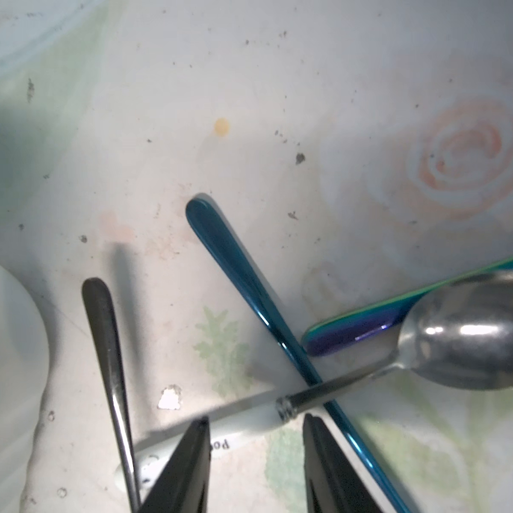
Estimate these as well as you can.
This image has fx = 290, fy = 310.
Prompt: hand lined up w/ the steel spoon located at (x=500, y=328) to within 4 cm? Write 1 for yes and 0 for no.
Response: 0

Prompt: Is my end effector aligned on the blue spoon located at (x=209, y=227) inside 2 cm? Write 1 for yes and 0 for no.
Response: 0

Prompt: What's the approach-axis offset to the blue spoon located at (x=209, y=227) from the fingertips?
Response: 4.6 cm

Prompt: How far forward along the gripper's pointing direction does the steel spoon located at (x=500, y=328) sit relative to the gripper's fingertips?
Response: 0.9 cm

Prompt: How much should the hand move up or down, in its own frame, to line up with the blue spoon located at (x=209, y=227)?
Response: 4.9 cm up

